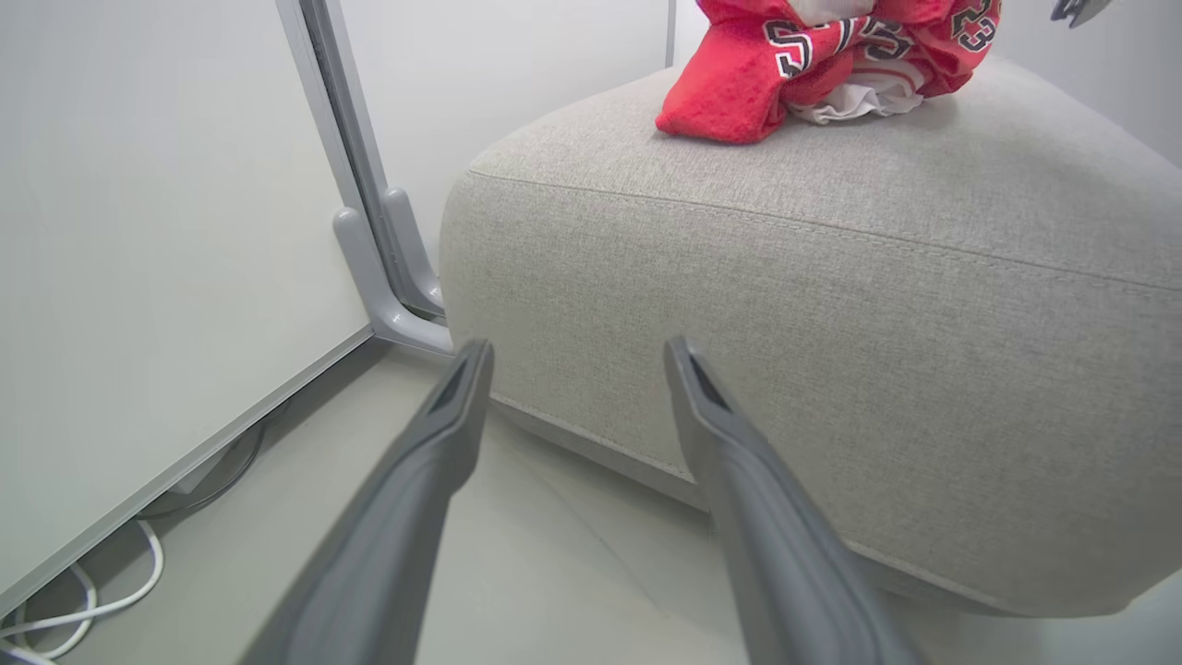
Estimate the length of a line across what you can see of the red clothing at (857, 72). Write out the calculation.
Real size: about 19.4 cm
Edge pixels: (681, 72), (973, 72)
Size in the image = 973 - 681 = 292 px
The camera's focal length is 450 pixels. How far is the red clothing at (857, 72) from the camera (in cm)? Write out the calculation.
Depth = focal length * real size / size in the image = 450 * 19.4 / 292 = 29.9 cm
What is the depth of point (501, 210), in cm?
35.0
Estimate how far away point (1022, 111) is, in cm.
31.8
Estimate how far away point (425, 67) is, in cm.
61.4
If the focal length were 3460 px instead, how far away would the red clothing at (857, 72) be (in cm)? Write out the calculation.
Depth = focal length * real size / size in the image = 3460 * 19.4 / 292 = 229.9 cm
